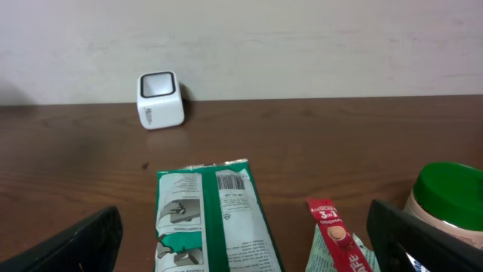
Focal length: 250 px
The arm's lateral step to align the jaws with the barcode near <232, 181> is one centimetre left.
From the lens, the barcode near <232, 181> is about thirty-four centimetres away.
